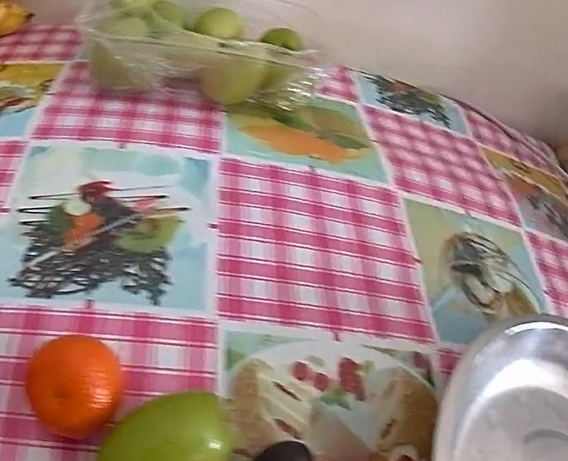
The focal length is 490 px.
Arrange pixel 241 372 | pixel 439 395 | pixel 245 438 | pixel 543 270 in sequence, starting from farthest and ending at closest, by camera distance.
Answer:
pixel 543 270, pixel 439 395, pixel 241 372, pixel 245 438

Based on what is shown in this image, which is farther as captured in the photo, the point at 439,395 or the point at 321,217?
the point at 321,217

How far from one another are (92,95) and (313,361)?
254 millimetres

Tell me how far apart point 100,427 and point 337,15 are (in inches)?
16.98

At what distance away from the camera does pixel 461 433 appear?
0.750 ft

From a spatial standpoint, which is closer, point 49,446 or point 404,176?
point 49,446

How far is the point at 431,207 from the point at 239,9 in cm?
24.5

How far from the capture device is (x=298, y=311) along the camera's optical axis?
254 mm

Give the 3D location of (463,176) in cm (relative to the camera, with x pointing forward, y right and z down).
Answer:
(40.1, 15.1, -5.3)

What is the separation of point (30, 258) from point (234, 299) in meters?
0.11

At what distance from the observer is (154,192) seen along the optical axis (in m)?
0.28

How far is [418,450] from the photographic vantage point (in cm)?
21.9

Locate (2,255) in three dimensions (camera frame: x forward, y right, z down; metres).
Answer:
(0.228, -0.145, 0.005)

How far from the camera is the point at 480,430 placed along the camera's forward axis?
23.6cm

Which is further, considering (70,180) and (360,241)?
(360,241)

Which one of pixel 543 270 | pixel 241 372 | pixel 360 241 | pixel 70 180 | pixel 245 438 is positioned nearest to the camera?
pixel 245 438

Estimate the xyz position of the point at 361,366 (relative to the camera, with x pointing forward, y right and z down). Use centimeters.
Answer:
(24.1, 4.0, 6.8)

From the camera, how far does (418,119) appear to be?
457 millimetres

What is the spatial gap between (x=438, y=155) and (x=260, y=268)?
22.7cm

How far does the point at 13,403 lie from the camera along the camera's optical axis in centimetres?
17.8

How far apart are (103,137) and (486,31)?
404 millimetres

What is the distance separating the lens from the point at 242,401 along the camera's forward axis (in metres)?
0.21

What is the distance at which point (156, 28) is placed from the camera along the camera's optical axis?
387mm
